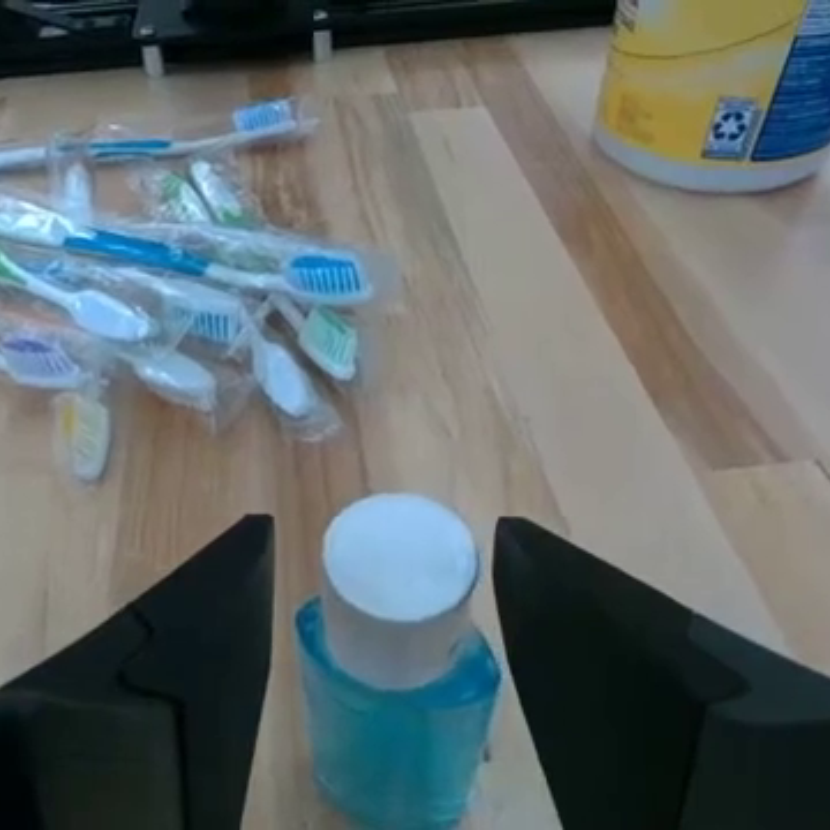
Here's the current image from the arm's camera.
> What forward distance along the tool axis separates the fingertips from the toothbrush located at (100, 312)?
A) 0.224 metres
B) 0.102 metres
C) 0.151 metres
C
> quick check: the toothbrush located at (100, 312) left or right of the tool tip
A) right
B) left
B
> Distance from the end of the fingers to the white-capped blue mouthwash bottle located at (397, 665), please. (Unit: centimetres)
1.8 centimetres
